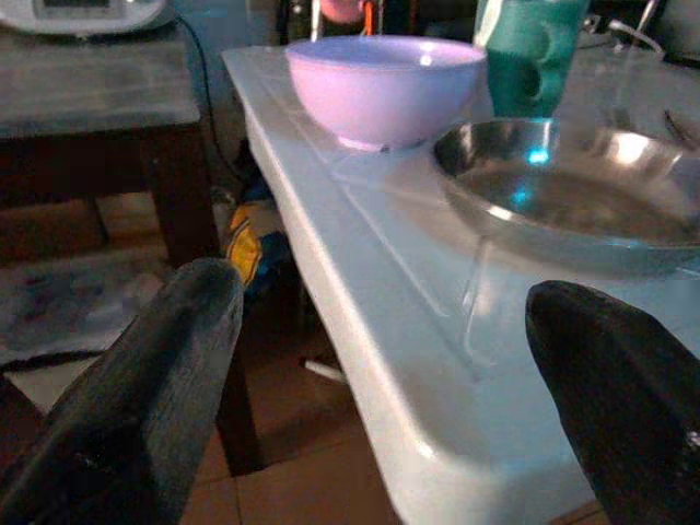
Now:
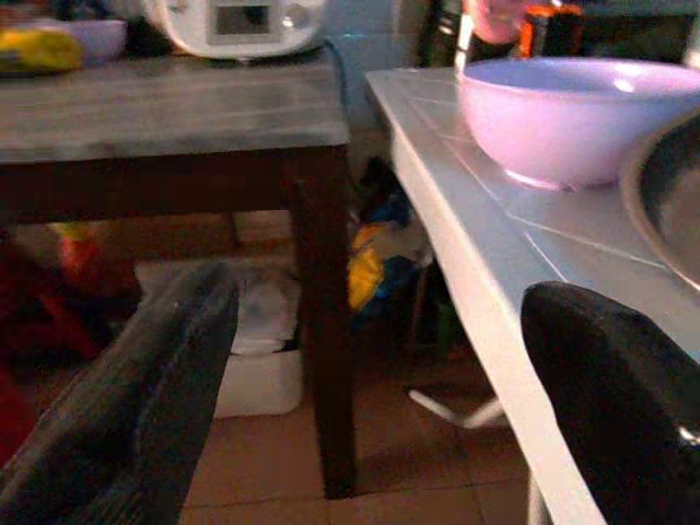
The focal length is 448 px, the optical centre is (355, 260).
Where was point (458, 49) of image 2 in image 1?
[312, 28]
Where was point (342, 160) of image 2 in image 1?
[199, 139]
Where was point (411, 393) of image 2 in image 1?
[307, 363]
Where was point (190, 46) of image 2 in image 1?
[17, 20]
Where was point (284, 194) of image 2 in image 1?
[141, 175]
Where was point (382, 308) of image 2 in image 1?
[269, 286]
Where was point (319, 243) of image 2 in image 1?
[185, 223]
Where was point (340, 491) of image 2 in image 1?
[246, 467]
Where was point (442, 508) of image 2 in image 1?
[343, 462]
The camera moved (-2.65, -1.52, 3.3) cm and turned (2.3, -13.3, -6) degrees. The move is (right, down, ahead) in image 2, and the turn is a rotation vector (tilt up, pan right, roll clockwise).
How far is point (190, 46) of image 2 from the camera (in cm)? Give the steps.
Same point in image 1: (17, 20)
Lens distortion: small
With the camera's turn undone = (17, 20) rotated by (-2.3, 13.3, 6) degrees = (184, 46)
Disparity in x = 184 - 190 = -6 px, too small to triangulate
Depth by eye: about 71.1 cm
